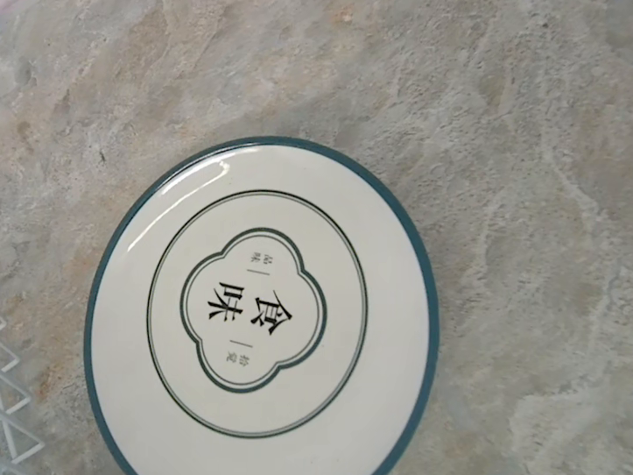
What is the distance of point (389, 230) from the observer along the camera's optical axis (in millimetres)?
283

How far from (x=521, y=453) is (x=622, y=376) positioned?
0.051m

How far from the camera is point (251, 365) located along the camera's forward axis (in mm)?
291

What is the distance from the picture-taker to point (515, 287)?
0.973 feet

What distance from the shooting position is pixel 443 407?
0.289 m

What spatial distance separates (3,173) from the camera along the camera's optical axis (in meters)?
0.396

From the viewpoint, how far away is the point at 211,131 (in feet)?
1.186

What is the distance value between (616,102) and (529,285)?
92 mm

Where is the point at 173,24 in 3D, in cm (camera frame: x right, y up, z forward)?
(-10.1, 13.8, 39.3)

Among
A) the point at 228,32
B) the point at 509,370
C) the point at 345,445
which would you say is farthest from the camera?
the point at 228,32

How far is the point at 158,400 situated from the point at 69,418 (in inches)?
3.03

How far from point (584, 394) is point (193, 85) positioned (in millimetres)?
265

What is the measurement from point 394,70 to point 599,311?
0.501 ft

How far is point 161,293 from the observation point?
0.313 meters

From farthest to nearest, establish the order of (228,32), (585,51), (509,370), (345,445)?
1. (228,32)
2. (585,51)
3. (509,370)
4. (345,445)

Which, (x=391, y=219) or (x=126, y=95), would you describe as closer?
(x=391, y=219)

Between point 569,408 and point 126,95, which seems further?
point 126,95

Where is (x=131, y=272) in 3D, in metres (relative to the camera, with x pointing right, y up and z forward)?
(-0.105, -0.019, 0.314)

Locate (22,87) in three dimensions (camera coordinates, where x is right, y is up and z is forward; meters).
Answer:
(-0.226, 0.108, 0.414)

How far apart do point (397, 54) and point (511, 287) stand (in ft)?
0.445

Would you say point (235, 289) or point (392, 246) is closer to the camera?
point (392, 246)

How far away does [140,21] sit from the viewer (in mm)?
401

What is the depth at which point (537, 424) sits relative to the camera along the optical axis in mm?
279
